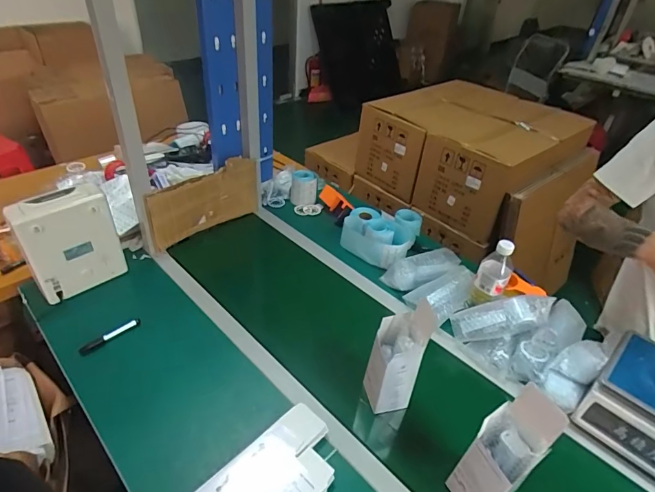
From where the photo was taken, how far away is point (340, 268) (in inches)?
45.98

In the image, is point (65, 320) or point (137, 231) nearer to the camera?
point (65, 320)

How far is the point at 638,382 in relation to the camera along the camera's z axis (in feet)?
2.529

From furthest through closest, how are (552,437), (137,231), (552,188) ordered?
(552,188), (137,231), (552,437)

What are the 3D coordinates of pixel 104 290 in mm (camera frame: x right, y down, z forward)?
(-564, 112, 999)

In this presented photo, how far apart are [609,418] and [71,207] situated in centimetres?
115.8

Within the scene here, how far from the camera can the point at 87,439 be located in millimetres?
812

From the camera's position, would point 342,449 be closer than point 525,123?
Yes

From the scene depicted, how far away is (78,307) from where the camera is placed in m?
0.953

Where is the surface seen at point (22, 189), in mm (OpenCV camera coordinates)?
(-1081, -198, 1391)

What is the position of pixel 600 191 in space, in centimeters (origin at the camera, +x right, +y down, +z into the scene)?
(54.3, -10.8, 82.9)

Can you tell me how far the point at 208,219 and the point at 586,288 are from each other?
196.2 centimetres

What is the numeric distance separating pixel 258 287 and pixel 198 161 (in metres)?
0.517

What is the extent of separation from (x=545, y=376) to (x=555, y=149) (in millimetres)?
1131

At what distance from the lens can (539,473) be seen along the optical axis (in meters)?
0.785

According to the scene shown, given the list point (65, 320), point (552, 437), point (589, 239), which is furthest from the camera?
point (65, 320)

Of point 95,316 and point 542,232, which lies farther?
point 542,232

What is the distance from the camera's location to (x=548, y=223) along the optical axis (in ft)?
5.806

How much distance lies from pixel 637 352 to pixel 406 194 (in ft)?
3.972

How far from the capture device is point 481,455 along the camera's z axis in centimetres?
61.6

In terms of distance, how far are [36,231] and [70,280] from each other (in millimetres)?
153

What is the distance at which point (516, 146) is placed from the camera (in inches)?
60.26

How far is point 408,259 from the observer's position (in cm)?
107.8
